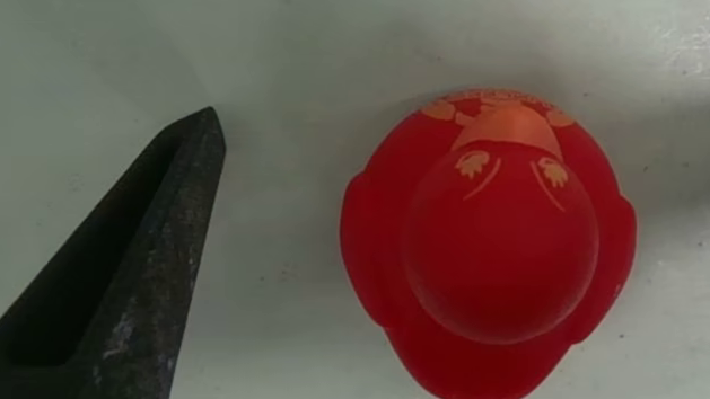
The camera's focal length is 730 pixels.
**From this vantage point, how far off is the point at (432, 241)?
a. 50 millimetres
b. 29 millimetres
c. 88 millimetres
d. 155 millimetres**
c. 88 millimetres

**Camera distance of the red toy duck at (497, 242)?
a. 27 millimetres
b. 48 millimetres
c. 85 millimetres**
c. 85 millimetres

**Tell me the depth offset from the point at (464, 2) to the point at (393, 360).**
28 millimetres

**Estimate how far from the lens the point at (415, 27) is.
a. 116 millimetres
b. 68 millimetres**
a. 116 millimetres

**From where this photo was taken, how far away is the point at (658, 170)?
a. 263 millimetres
b. 573 millimetres
c. 120 millimetres**
c. 120 millimetres

**Based on this photo, what's the distance between the red toy duck at (497, 242) and the point at (432, 241)?**
8 millimetres

